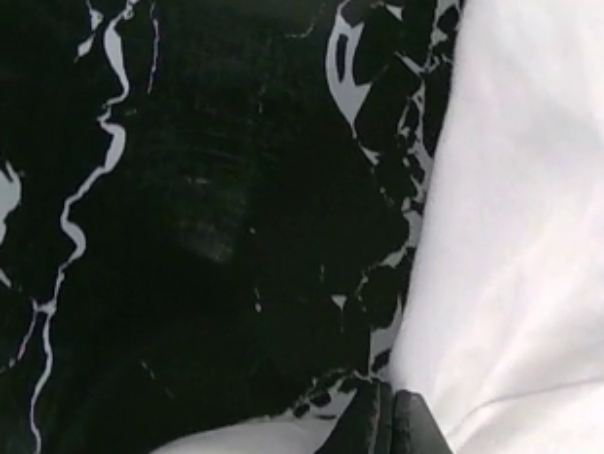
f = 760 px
Operator: Which one is more in the foreground, the surface at (577,363) or the surface at (353,191)?
Options: the surface at (353,191) | the surface at (577,363)
Robot: the surface at (353,191)
Operator: Which one is more in the foreground, the surface at (478,441) or the surface at (264,258)?
Options: the surface at (264,258) | the surface at (478,441)
Robot: the surface at (264,258)
Operator: distance the surface at (546,30) and the surface at (431,332)
Options: 19 mm | 42 mm | 91 mm
Robot: 91 mm
Operator: In this picture, how far from the camera is the surface at (546,30)?
Options: 109 mm | 213 mm
Robot: 213 mm
Operator: Determine the distance from the surface at (528,225) to the surface at (577,363).
Options: 12 mm | 5 mm | 24 mm | 52 mm
Robot: 52 mm
